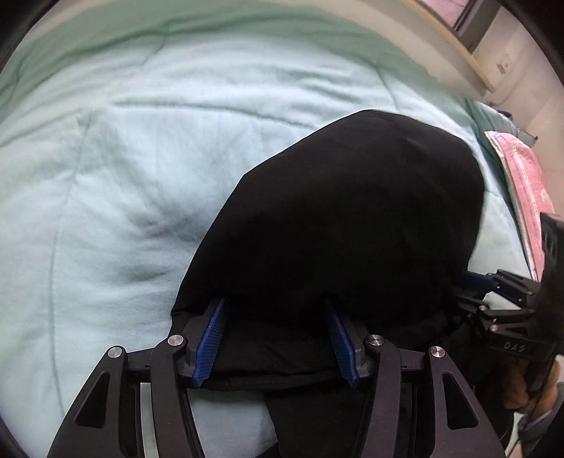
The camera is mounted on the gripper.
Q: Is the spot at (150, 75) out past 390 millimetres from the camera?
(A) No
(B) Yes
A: A
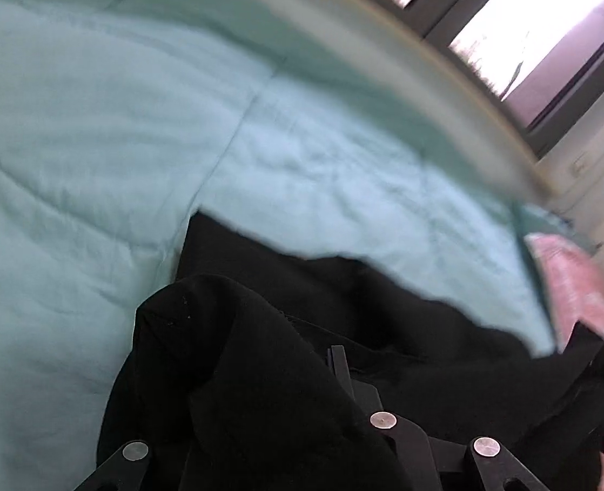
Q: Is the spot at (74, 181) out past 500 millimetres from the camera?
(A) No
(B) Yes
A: A
